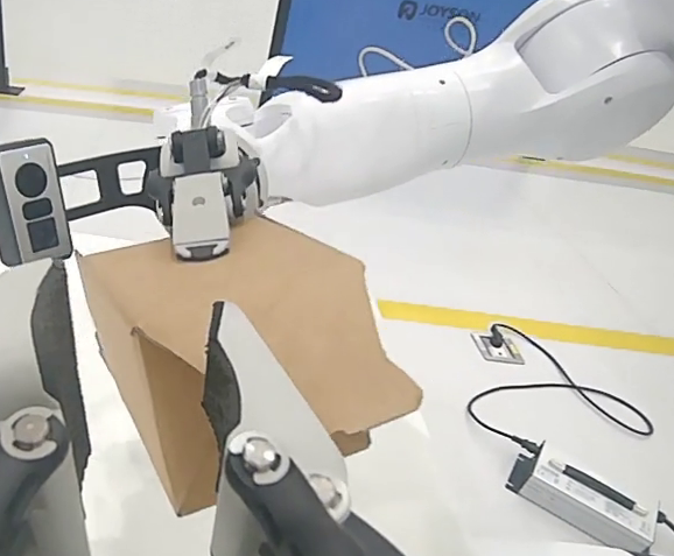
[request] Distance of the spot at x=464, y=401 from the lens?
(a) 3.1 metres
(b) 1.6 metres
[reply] (b)
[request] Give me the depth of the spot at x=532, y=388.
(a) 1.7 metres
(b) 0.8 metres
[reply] (a)
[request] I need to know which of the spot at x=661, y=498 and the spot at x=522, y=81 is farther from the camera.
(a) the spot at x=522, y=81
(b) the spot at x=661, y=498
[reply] (b)
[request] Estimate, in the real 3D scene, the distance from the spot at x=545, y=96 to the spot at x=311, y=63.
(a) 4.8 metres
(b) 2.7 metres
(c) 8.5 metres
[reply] (b)
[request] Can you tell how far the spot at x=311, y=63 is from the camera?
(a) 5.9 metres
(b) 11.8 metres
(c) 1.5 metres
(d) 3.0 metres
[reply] (d)
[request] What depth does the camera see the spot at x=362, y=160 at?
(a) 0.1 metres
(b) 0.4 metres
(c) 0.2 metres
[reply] (b)
